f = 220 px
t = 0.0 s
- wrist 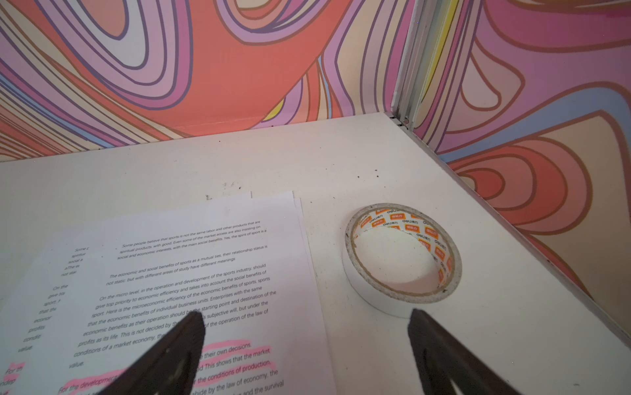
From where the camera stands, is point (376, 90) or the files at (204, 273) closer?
files at (204, 273)
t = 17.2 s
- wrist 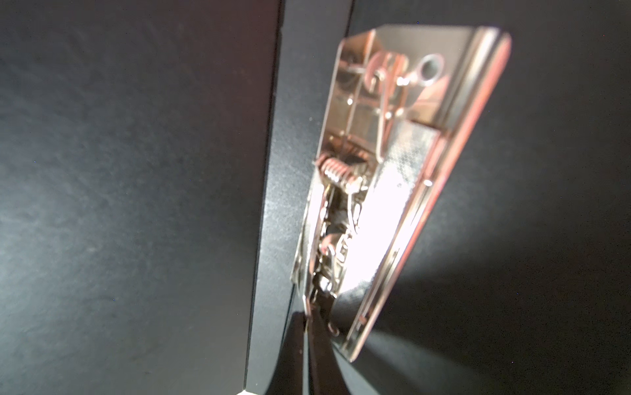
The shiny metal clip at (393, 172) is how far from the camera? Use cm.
6.3
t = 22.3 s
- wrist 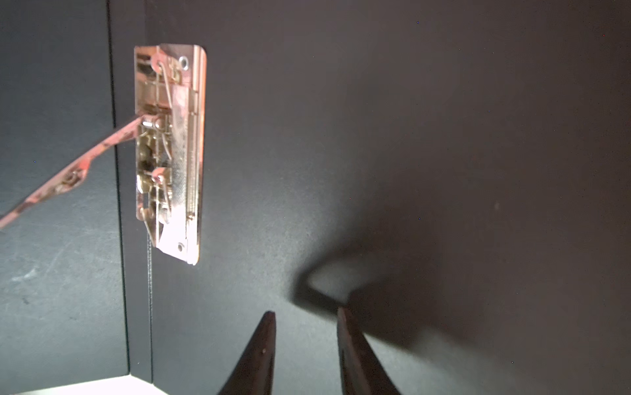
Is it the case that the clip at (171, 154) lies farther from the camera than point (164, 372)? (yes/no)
no
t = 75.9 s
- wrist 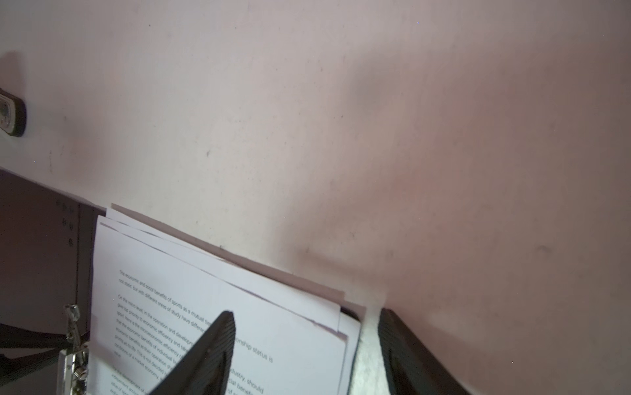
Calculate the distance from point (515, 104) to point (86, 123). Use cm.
29.9
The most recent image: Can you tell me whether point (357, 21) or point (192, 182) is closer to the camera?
point (357, 21)
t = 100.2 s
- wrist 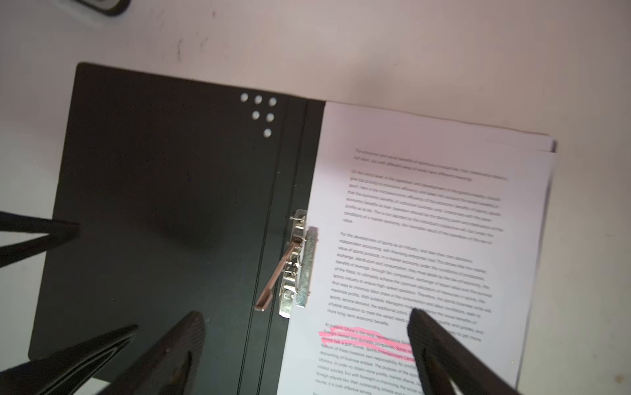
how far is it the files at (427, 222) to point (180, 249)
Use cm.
25.1
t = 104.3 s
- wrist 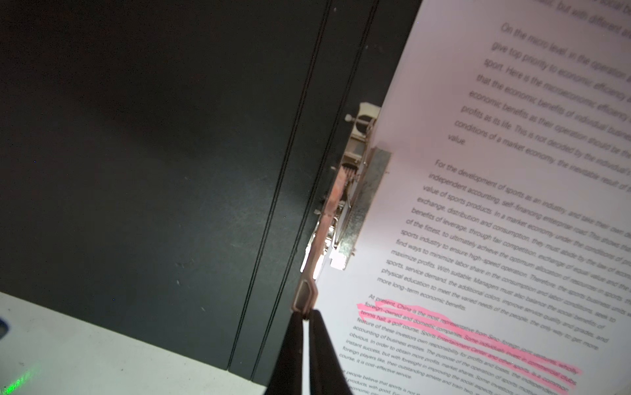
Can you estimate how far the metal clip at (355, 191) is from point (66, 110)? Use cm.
16.8
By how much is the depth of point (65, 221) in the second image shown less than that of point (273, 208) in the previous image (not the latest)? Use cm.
15.9
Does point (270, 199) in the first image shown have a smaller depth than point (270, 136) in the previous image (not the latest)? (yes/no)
no
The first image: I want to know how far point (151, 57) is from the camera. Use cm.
33.2
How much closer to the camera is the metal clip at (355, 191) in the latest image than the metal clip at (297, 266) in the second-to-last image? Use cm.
9.8
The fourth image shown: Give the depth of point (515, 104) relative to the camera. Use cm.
7.7
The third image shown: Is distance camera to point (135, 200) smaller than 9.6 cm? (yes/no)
no
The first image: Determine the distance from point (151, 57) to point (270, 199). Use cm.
28.3
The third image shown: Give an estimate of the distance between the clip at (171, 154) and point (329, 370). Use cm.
12.7
